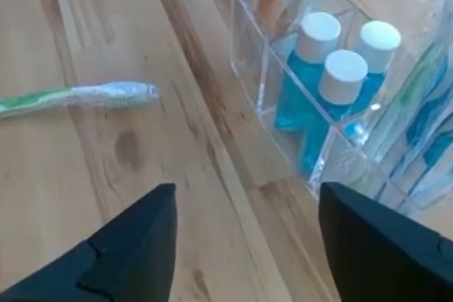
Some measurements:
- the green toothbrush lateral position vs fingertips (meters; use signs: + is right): -0.151
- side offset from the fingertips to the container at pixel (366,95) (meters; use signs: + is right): 0.074
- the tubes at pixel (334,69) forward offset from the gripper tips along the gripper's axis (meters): 0.125
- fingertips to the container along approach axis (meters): 0.137
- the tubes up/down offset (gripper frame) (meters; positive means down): -0.002
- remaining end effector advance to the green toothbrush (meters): 0.208
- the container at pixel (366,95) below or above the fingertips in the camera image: above
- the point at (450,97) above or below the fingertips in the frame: above
